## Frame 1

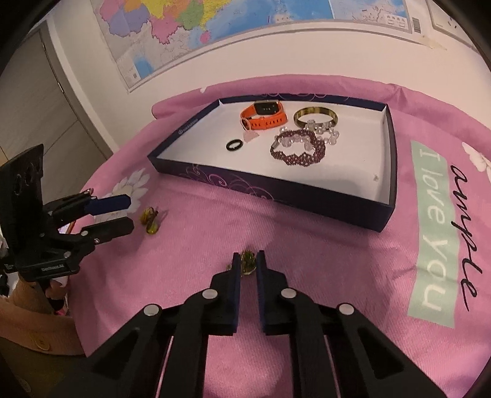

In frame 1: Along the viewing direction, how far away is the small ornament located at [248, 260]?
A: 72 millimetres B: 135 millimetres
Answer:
B: 135 millimetres
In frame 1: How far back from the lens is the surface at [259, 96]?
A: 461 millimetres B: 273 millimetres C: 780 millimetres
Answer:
B: 273 millimetres
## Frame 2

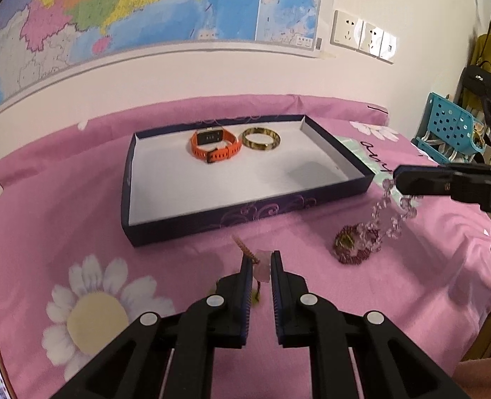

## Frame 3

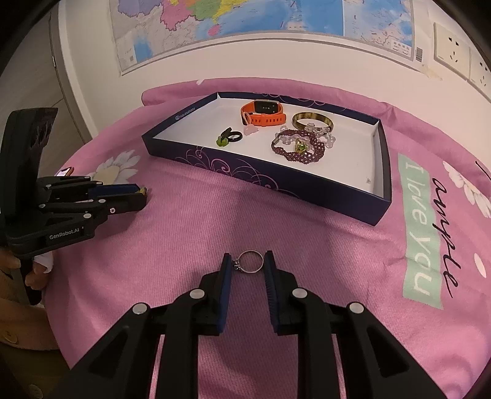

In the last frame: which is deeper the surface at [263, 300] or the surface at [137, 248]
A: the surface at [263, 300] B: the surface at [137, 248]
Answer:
B: the surface at [137, 248]
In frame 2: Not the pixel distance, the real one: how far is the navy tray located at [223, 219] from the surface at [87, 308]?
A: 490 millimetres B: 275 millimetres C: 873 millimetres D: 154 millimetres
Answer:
D: 154 millimetres
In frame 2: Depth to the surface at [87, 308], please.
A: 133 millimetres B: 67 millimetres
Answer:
A: 133 millimetres
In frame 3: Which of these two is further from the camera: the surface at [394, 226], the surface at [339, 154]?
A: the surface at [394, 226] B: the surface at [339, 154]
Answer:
B: the surface at [339, 154]
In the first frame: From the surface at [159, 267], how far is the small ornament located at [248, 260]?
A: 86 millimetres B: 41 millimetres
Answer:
A: 86 millimetres
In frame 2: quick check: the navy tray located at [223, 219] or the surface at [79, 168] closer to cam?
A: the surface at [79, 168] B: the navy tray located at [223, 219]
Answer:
B: the navy tray located at [223, 219]
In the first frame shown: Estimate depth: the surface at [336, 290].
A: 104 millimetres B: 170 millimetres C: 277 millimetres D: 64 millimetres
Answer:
A: 104 millimetres
